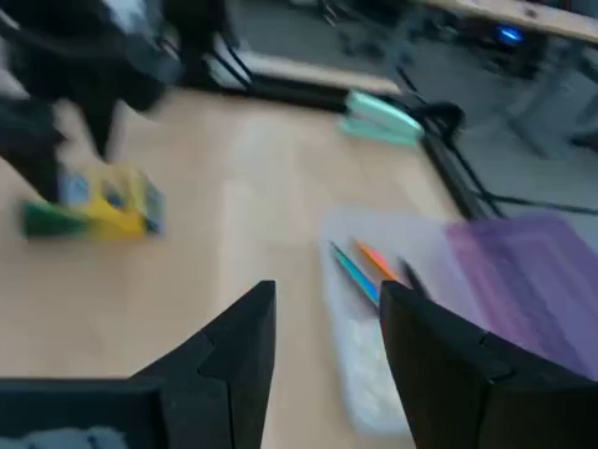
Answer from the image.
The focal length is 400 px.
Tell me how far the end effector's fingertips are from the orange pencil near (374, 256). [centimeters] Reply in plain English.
The straight-line distance between the gripper tips and the orange pencil near (374, 256) is 30.2 centimeters.
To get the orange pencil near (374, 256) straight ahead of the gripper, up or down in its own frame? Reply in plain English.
To aim directly at the orange pencil near (374, 256), the end effector must shift, in its own frame, down.
